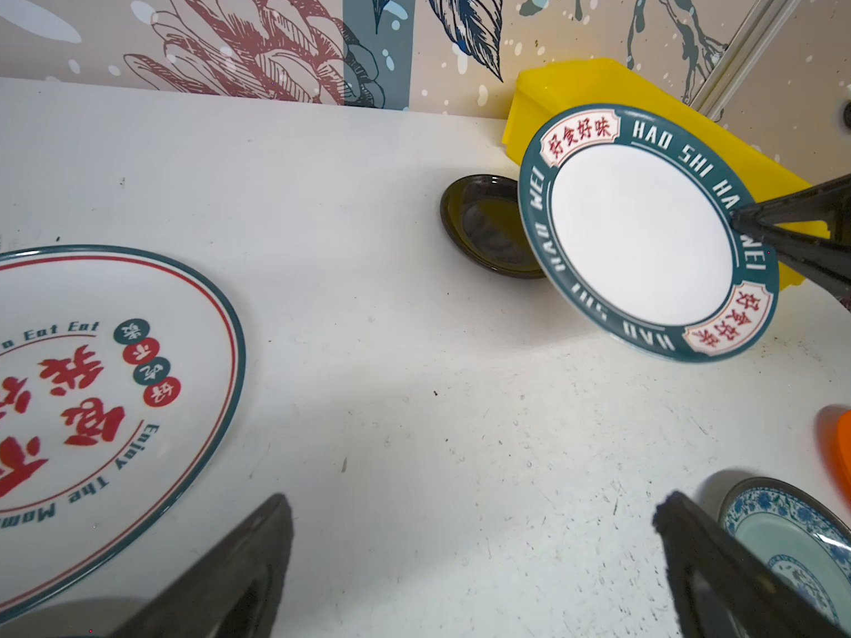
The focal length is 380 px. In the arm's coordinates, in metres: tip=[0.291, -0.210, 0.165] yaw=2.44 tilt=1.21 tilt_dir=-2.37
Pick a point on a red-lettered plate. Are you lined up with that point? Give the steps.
Red-lettered plate: at (93, 340)
Where the gripper would land if lowered vertically: (394, 591)
Gap right in the picture ≈ -0.203 m
Gap up in the picture ≈ 0.114 m
Picture right, in the arm's axes = (cos(yaw), sin(yaw)) = (cos(2.44), sin(2.44)) = (-0.764, 0.645)
Picture up, in the arm's axes = (-sin(yaw), cos(yaw)) = (-0.645, -0.764)
Move = gap right × picture right + gap up × picture up = -0.203 × (-0.764, 0.645) + 0.114 × (-0.645, -0.764) = (0.082, -0.218) m
Target = tip + move = (0.291, -0.210) + (0.082, -0.218) = (0.373, -0.428) m
Distance to move = √(0.082² + (-0.218)²) = 0.233 m
Lined up (within 0.02 m)? 0.233 ≥ 0.02, so no
